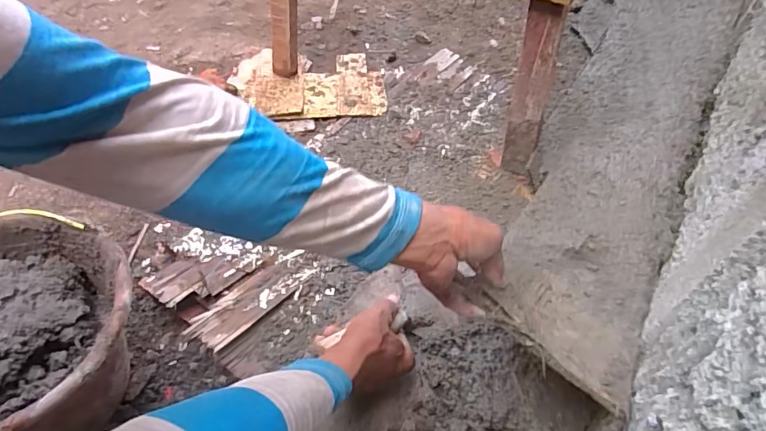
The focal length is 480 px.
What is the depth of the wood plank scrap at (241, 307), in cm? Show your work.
Opposite edges: (206, 348), (309, 268)
True span ≈ 18.7 cm
Span in pixels = sqrt((309 - 206)^2 + (348 - 268)^2) = 130 px
Distance from the camera = focal length * true span / span in pixels = 480 * 18.7 / 130 = 69.0 cm
